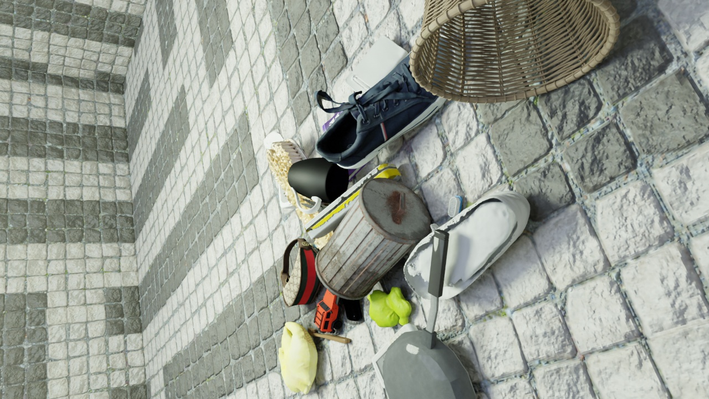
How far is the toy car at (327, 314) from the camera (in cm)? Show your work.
Edge pixels: (327, 290), (331, 333)
True span ~ 9.0 cm
Span in pixels = sqrt((331 - 327)**2 + (333 - 290)**2) = 43 px
Focal length ~ 510 px
Distance = focal length * true span / span in pixels = 510 * 9.0 / 43 = 106.7 cm
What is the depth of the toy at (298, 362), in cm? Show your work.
Edge pixels: (296, 322), (296, 392)
True span ~ 15.9 cm
Span in pixels = 392 - 322 = 70 px
Distance = focal length * true span / span in pixels = 510 * 15.9 / 70 = 115.8 cm
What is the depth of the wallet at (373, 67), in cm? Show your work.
Edge pixels: (396, 43), (352, 87)
True span ~ 11.4 cm
Span in pixels = sqrt((396 - 352)**2 + (87 - 43)**2) = 62 px
Distance = focal length * true span / span in pixels = 510 * 11.4 / 62 = 93.8 cm
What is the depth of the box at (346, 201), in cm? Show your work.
Edge pixels: (307, 236), (394, 166)
True span ~ 20.5 cm
Span in pixels = sqrt((394 - 307)**2 + (236 - 166)**2) = 112 px
Distance = focal length * true span / span in pixels = 510 * 20.5 / 112 = 93.3 cm
